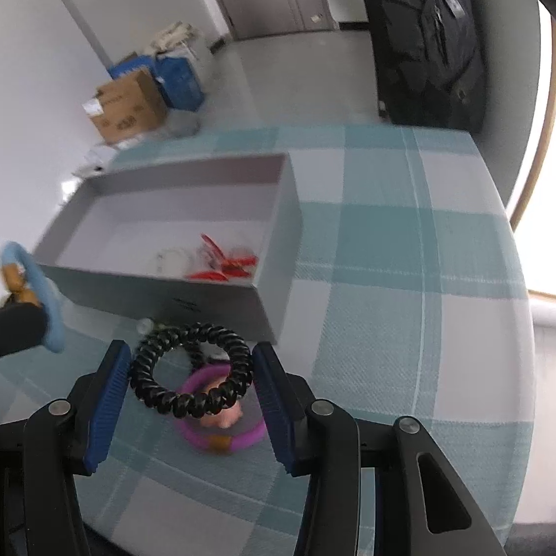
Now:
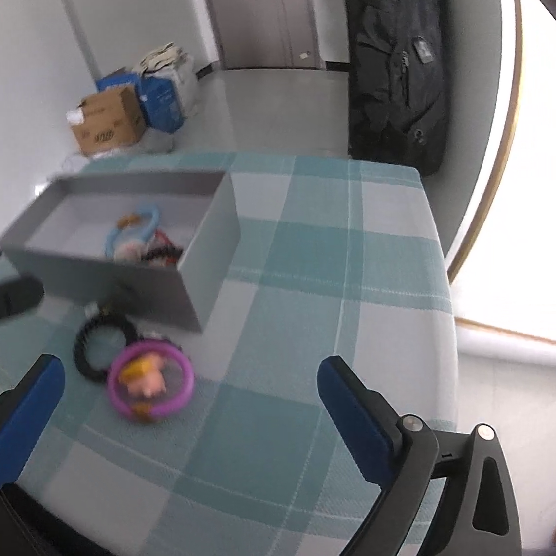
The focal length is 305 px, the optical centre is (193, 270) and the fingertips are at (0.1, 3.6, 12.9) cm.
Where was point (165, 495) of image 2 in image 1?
[247, 527]
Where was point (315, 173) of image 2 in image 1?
[368, 145]
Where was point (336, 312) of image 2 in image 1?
[418, 308]
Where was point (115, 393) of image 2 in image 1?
[185, 423]
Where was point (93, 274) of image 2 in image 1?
[145, 287]
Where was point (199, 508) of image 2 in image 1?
[285, 538]
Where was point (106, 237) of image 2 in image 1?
[151, 238]
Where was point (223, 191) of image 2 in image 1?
[286, 177]
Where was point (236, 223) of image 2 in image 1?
[298, 211]
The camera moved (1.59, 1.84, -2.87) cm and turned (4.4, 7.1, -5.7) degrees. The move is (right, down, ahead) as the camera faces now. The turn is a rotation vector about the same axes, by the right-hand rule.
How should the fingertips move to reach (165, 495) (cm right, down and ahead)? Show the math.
Match in image 1: (247, 527)
Lens distortion: too large to triangulate
Depth ≈ 13.1 cm
Right of the camera ≈ -1.5 cm
Down from the camera ≈ 12.1 cm
From the fingertips = (right, down, depth) - fingertips = (-1.5, 12.1, 13.1) - (0.1, 3.6, 12.9) = (-1.6, 8.5, 0.2) cm
Between the fingers? no
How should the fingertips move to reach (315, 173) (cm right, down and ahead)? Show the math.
Match in image 1: (368, 145)
Lens distortion: too large to triangulate
Depth ≈ 28.4 cm
Right of the camera ≈ 12.5 cm
Down from the camera ≈ -9.9 cm
From the fingertips = (right, down, depth) - fingertips = (12.5, -9.9, 28.4) - (0.1, 3.6, 12.9) = (12.4, -13.5, 15.5) cm
Between the fingers? no
